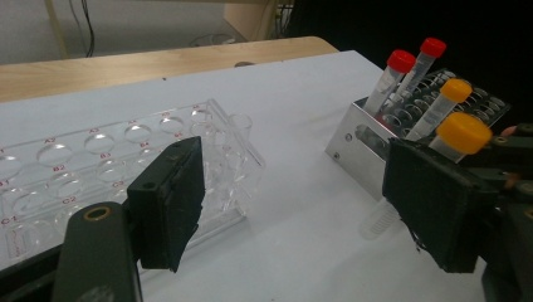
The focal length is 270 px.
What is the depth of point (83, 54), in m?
1.440
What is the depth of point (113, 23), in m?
1.787
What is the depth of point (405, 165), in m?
0.089
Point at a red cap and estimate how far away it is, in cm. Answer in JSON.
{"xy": [400, 62], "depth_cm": 23.1}
